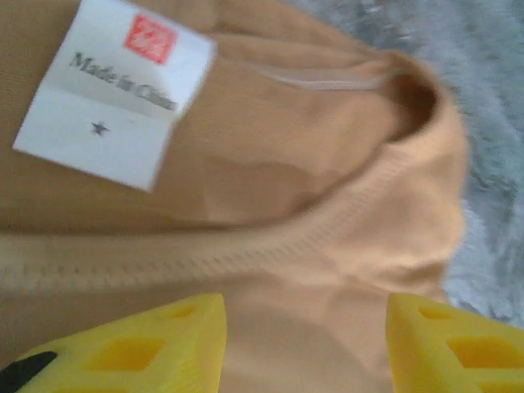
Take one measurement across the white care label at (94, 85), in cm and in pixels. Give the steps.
Physical size ≈ 3.2 cm
Opposite edges: (51, 65), (174, 124)
Size in pixels = √((174 - 51)² + (124 - 65)²) = 136 px
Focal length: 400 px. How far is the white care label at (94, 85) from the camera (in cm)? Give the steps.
Depth = focal length × physical size / size in pixels = 400 × 3.2 / 136 = 9.4 cm
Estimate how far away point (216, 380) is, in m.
0.087
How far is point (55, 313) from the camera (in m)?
0.103
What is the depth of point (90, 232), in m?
0.107
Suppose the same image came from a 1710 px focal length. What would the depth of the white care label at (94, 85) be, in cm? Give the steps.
Depth = focal length × physical size / size in pixels = 1710 × 3.2 / 136 = 40.2 cm
